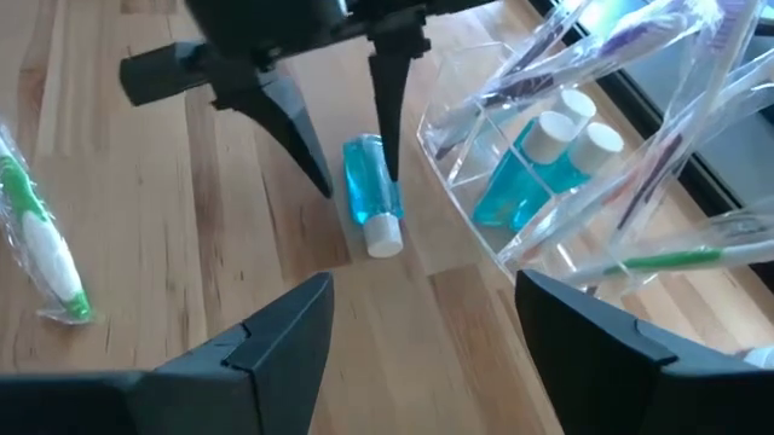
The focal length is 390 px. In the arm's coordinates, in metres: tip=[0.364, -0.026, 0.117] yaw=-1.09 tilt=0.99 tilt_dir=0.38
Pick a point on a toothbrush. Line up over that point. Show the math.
Toothbrush: at (44, 243)
Going straight down, the gripper lands at: (378, 385)
Gap right in the image: about -0.181 m
Gap up in the image: about 0.058 m
Image right, in the arm's axes = (cos(yaw), sin(yaw)) = (cos(-1.09), sin(-1.09)) = (0.462, -0.887)
Image up, in the arm's axes = (-sin(yaw), cos(yaw)) = (0.887, 0.462)
Move = gap right * image right + gap up * image up = -0.181 * (0.462, -0.887) + 0.058 * (0.887, 0.462) = (-0.032, 0.187) m
Goal = tip + move = (0.364, -0.026) + (-0.032, 0.187) = (0.332, 0.161) m
Length of the move = sqrt((-0.032)^2 + 0.187^2) = 0.190 m
Already lined up (within 0.02 m)? 0.190 >= 0.02, so no
